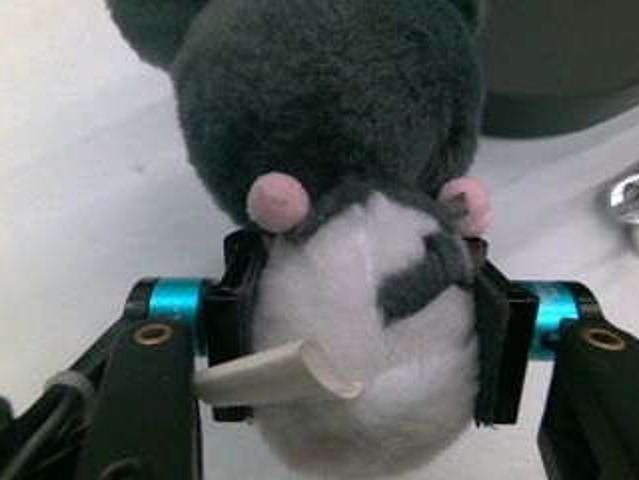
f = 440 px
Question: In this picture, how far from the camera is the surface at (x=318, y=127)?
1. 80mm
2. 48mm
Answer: 1

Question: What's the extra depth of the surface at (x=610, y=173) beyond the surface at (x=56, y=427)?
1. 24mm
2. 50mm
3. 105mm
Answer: 3

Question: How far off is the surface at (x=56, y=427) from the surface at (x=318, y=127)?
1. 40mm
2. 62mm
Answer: 2

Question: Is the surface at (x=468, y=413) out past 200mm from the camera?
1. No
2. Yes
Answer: 1

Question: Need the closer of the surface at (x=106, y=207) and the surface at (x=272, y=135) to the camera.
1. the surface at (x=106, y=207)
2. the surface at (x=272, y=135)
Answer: 2

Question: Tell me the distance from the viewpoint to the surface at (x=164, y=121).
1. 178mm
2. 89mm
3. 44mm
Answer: 1

